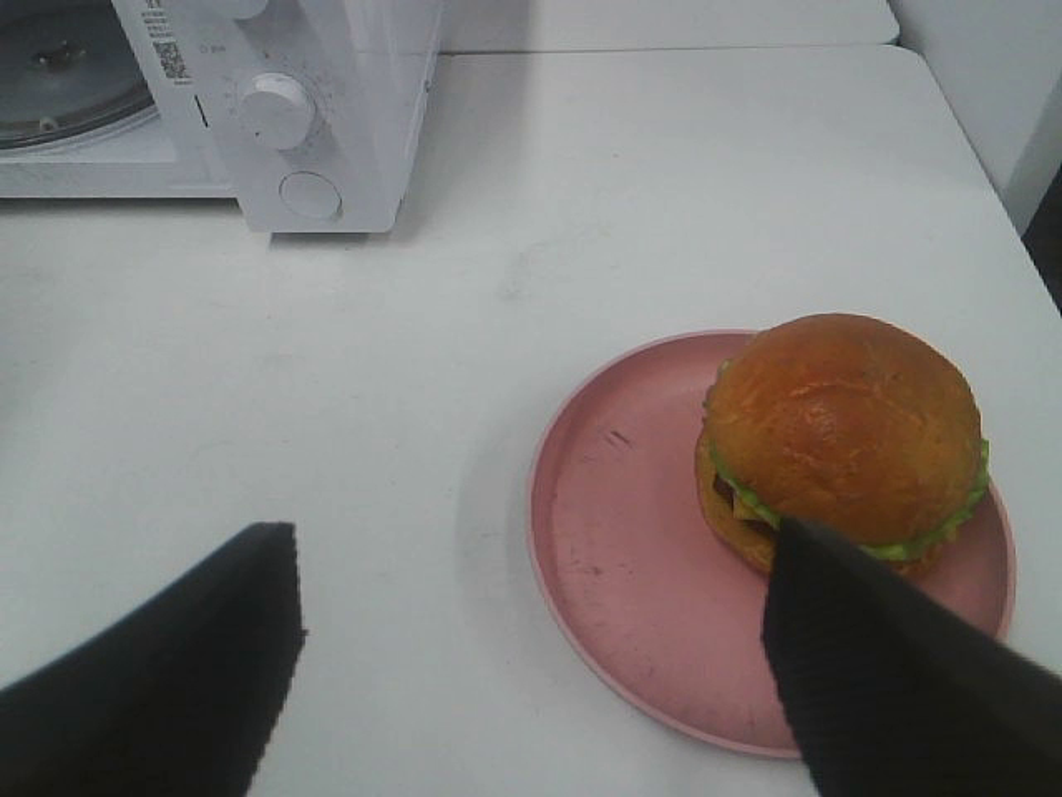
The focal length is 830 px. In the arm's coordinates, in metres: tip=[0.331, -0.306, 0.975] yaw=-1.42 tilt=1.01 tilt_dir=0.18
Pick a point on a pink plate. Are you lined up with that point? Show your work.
Pink plate: at (631, 550)
Where the gripper would land if lowered vertically: below the picture
Offset right in the picture ~ 0.042 m
Offset up in the picture ~ 0.114 m
Picture right, in the arm's axes = (cos(yaw), sin(yaw)) = (cos(-1.42), sin(-1.42)) = (0.150, -0.989)
Picture up, in the arm's axes = (-sin(yaw), cos(yaw)) = (0.989, 0.150)
Move = offset right * picture right + offset up * picture up = 0.042 * (0.150, -0.989) + 0.114 * (0.989, 0.150) = (0.119, -0.024) m
Target = tip + move = (0.331, -0.306) + (0.119, -0.024) = (0.450, -0.330) m
Distance to move = sqrt(0.119**2 + (-0.024)**2) = 0.121 m
Lined up (within 0.02 m)? 0.121 >= 0.02, so no
